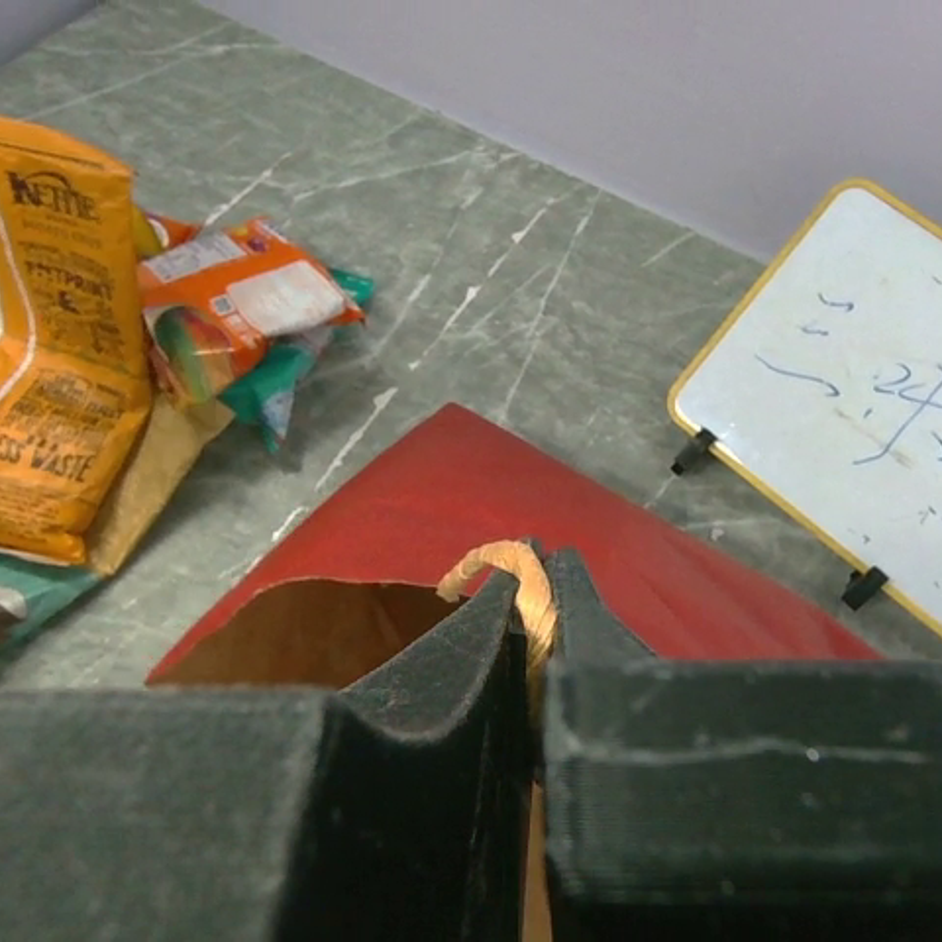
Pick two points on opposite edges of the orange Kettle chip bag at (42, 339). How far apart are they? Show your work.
Actual size ~ 24.9 cm
Edge pixels: (42, 128), (42, 558)
Size in pixels = 558 - 128 = 430 px
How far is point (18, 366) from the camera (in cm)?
50.2
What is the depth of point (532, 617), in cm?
10.5
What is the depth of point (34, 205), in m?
0.45
